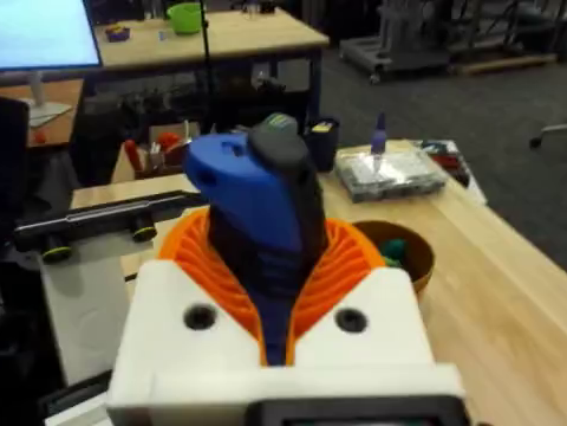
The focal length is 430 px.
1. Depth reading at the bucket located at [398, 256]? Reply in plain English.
The z-distance from the camera to the bucket located at [398, 256] is 60.6 cm.
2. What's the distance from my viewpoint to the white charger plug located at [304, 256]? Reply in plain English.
I can't answer that: there isn't a white charger plug in the photo.
